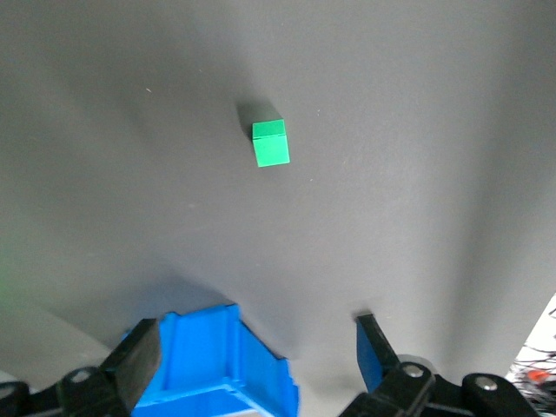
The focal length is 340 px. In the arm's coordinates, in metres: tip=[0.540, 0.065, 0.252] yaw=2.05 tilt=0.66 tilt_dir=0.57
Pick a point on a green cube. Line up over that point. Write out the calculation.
Green cube: at (269, 134)
Where the gripper would land: (252, 106)
Gap right in the image ≈ 0.016 m
Gap up in the image ≈ -0.019 m
Image right, in the arm's axes = (cos(yaw), sin(yaw)) = (cos(2.05), sin(2.05)) = (-0.461, 0.887)
Image up, in the arm's axes = (-sin(yaw), cos(yaw)) = (-0.887, -0.461)
Move = gap right × image right + gap up × image up = 0.016 × (-0.461, 0.887) + (-0.019) × (-0.887, -0.461) = (0.009, 0.023) m
New position = tip + move = (0.540, 0.065) + (0.009, 0.023) = (0.549, 0.088) m
Distance to move = √(0.009² + 0.023²) = 0.025 m
Lined up before the move (within 0.02 m)? 0.025 ≥ 0.02, so no
